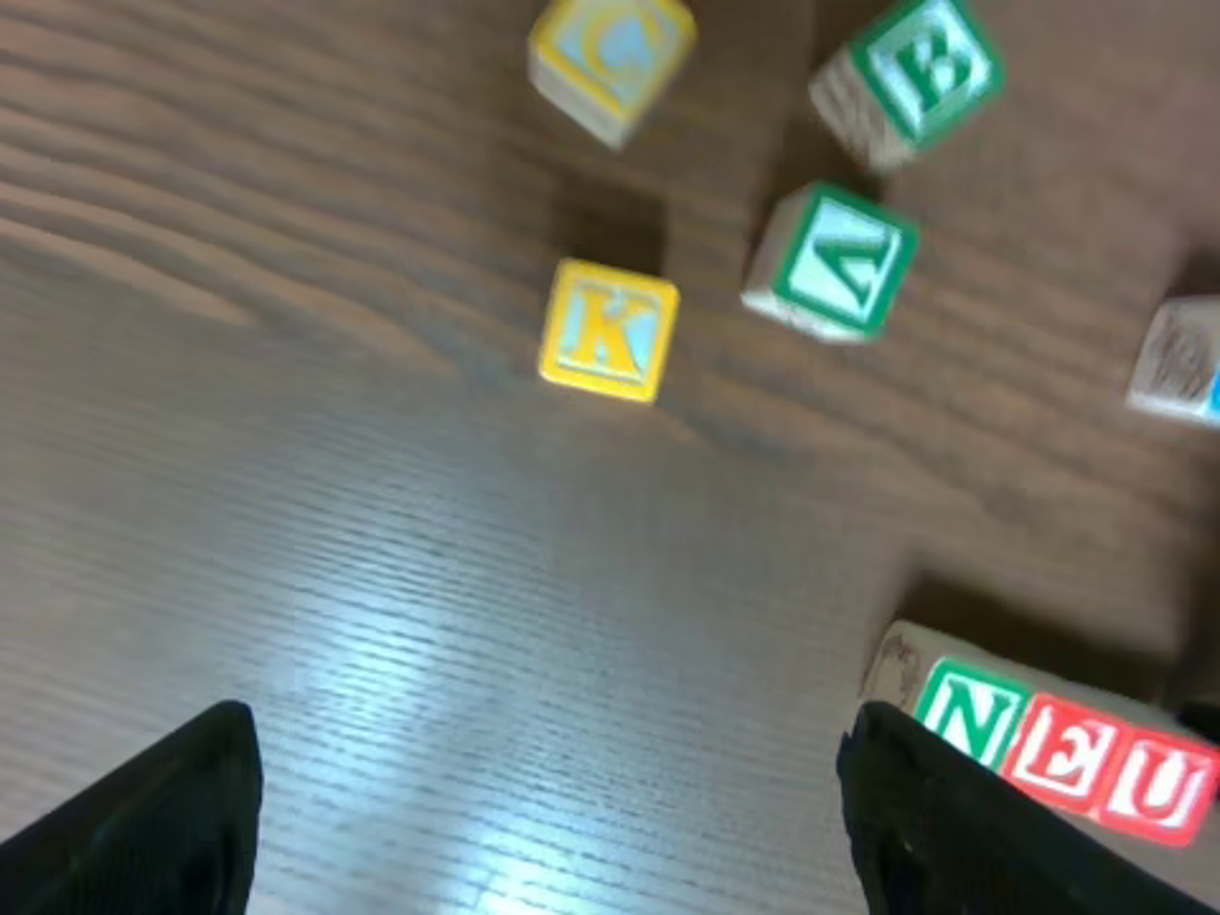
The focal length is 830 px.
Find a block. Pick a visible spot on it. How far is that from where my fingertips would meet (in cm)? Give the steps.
Where the fingertips would meet: pixel (536, 750), depth ~ 9.5 cm
Block: pixel (608, 329), depth ~ 20.8 cm
Forward = object depth - fingertip depth = 20.8 - 9.5 = 11.3 cm
Right of the fingertips ~ 1.7 cm
Down from the fingertips ~ -6.6 cm
Straight-line distance = sqrt(forward**2 + right**2 + down**2) = sqrt(11.3**2 + 1.7**2 + (-6.6)**2) = 13.2 cm
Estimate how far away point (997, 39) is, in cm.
22.8
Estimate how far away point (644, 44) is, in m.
0.199
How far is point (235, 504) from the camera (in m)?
0.243
